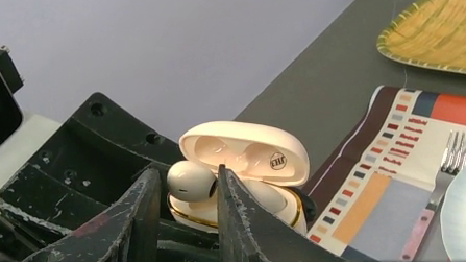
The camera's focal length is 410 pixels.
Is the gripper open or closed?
Partly open
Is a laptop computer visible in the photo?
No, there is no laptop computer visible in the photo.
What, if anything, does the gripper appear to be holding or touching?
The gripper's fingers are positioned around a small, rounded, cream-coloured object, although firm contact cannot be confirmed.
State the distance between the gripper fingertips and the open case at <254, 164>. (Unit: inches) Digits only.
1.0
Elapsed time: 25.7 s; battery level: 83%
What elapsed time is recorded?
The recorded elapsed time is 25.7 s.
